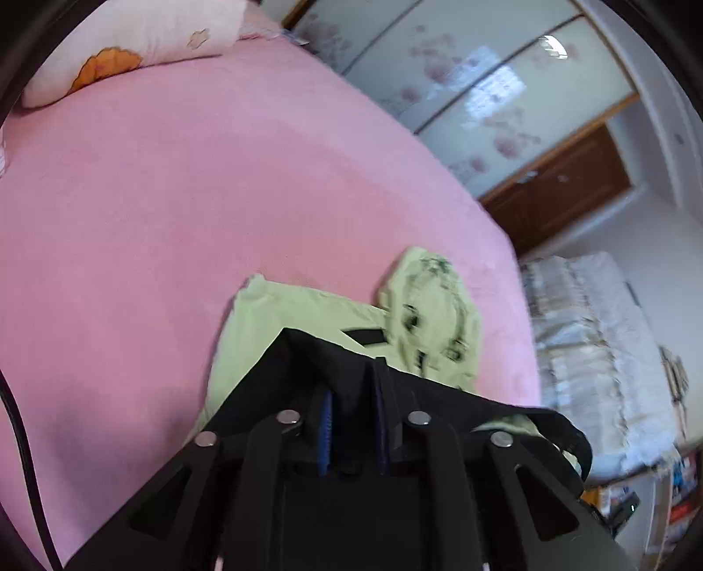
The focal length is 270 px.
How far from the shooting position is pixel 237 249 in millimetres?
329

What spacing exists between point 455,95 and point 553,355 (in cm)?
177.5

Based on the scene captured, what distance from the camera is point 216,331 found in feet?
0.89

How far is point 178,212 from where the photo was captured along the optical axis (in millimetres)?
290

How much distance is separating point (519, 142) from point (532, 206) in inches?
42.68

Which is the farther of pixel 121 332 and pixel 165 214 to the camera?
pixel 165 214

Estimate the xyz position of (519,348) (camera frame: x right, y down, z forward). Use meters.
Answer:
(0.601, 0.179, 0.811)

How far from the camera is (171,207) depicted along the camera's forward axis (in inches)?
11.24

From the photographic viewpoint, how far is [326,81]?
881 mm

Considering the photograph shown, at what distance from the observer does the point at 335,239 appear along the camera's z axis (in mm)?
460

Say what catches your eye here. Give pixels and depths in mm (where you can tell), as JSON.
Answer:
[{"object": "floral pillow", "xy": [132, 48]}, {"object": "pink bed", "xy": [175, 197], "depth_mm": 295}, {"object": "light green hooded garment", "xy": [281, 316], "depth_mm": 321}, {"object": "brown door", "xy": [562, 193], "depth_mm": 1995}]

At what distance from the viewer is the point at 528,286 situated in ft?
5.39

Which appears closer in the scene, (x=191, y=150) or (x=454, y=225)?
(x=191, y=150)

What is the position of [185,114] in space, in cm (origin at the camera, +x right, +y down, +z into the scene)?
(-31.8, -35.4, 35.5)

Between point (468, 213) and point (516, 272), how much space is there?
1.388 feet

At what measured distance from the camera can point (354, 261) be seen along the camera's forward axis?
1.522 ft

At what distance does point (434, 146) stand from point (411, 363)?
185.1cm

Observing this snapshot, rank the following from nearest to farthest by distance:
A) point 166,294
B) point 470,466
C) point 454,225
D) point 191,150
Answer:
point 470,466
point 166,294
point 191,150
point 454,225
